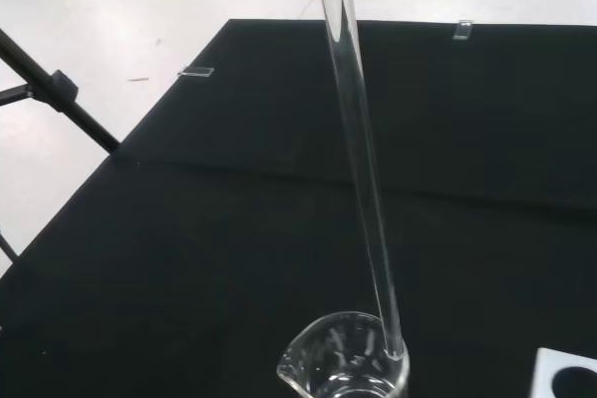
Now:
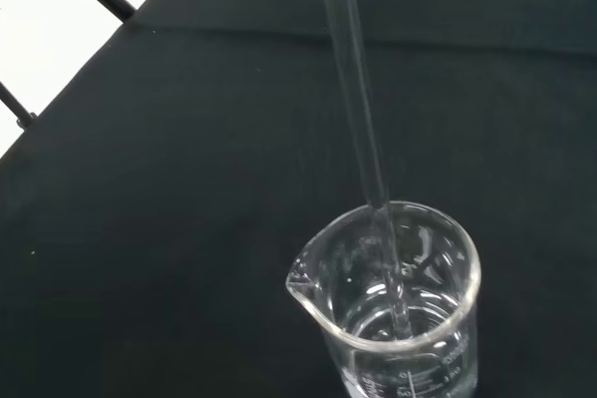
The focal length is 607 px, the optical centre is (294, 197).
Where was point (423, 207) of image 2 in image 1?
[370, 316]
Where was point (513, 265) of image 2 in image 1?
[432, 357]
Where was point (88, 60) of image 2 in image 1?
[80, 185]
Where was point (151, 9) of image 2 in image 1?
[135, 142]
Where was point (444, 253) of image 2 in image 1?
[385, 350]
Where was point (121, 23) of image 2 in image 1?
[108, 154]
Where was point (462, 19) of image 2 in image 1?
[388, 165]
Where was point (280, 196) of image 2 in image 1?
[254, 303]
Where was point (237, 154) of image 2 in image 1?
[216, 268]
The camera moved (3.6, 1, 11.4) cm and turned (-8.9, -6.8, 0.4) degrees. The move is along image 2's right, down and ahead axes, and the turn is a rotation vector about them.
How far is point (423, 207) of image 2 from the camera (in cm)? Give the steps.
Match in image 1: (370, 316)
Lens distortion: small
Without the rotation = (370, 316) rotated by (8.9, 6.8, -0.4) degrees = (443, 221)
Disparity in x = 443 - 423 = 20 px
Pixels from centre = 443 - 294 = 149 px
Depth = (focal length × move right - pixels from centre × move ahead) / disparity = (607 × 3.6 - 149 × 11.4) / 20 = (2185.2 - 1698.6) / 20 = 486.6 / 20 = 24.3 cm
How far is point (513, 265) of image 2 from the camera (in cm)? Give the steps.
Match in image 1: (432, 357)
Lens distortion: small
Without the rotation = (432, 357) rotated by (8.9, 6.8, -0.4) degrees = (506, 262)
Disparity in x = 506 - 513 = -7 px, too small to triangulate
Estimated depth ≈ 32.7 cm
